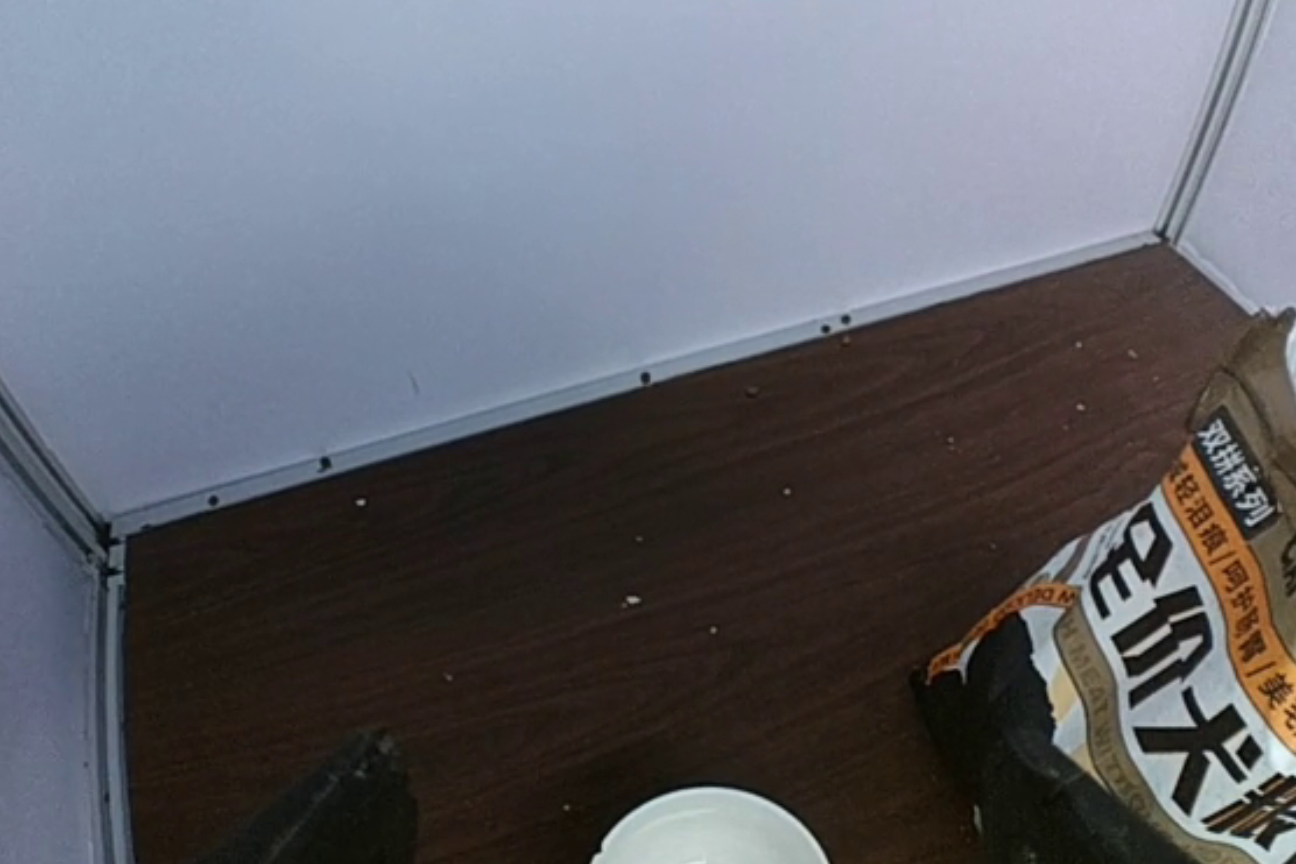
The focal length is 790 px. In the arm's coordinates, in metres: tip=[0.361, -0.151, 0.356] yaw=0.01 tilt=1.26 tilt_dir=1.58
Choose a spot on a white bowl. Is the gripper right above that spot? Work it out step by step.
White bowl: pixel (709, 846)
Spot straight below the gripper: below the picture
Gap right in the picture ≈ 0.011 m
Gap up in the picture ≈ 0.065 m
Picture right, in the arm's axes = (cos(yaw), sin(yaw)) = (cos(0.01), sin(0.01)) = (1.000, 0.010)
Picture up, in the arm's axes = (-sin(yaw), cos(yaw)) = (-0.010, 1.000)
Move = gap right * picture right + gap up * picture up = 0.011 * (1.000, 0.010) + 0.065 * (-0.010, 1.000) = (0.010, 0.065) m
Target = tip + move = (0.361, -0.151) + (0.010, 0.065) = (0.371, -0.086) m
Distance to move = sqrt(0.010^2 + 0.065^2) = 0.066 m
Lined up (within 0.02 m)? 0.066 >= 0.02, so no
